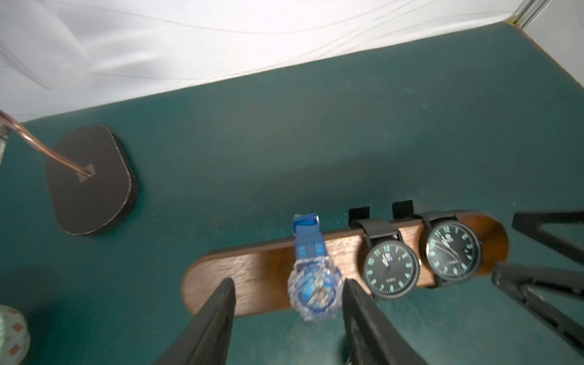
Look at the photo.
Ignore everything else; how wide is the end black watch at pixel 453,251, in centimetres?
4.2 centimetres
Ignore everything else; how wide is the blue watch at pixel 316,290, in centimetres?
3.0 centimetres
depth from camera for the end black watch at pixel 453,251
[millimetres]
145 millimetres
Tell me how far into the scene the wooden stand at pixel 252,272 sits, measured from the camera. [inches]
5.9 inches
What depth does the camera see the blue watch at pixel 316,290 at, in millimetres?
135 millimetres
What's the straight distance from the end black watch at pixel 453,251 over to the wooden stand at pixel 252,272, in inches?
5.7 inches
